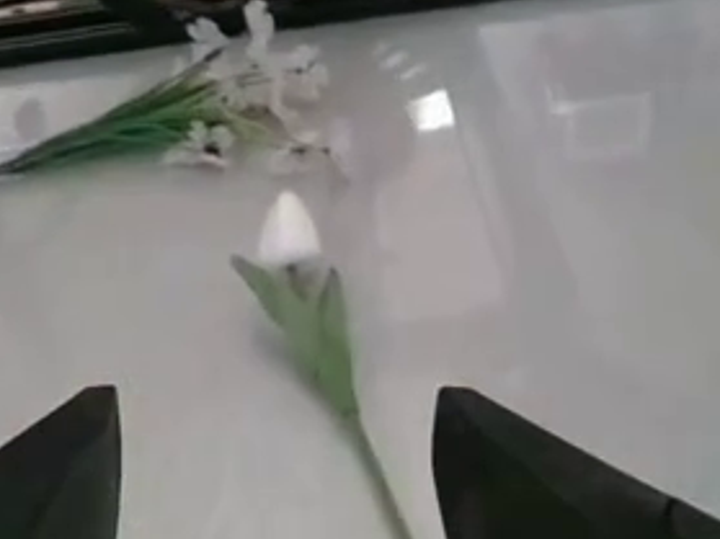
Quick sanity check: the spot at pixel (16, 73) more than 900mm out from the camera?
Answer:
no
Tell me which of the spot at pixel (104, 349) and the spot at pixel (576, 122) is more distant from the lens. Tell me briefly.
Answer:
Probably the spot at pixel (576, 122).
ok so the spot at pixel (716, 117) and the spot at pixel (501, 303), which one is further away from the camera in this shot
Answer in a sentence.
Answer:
That's the spot at pixel (716, 117).
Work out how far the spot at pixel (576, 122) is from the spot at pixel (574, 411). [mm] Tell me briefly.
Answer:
Roughly 221mm.
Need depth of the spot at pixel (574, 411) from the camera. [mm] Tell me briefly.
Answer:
353mm from the camera.
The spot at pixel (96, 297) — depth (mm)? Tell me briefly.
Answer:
426mm, roughly.
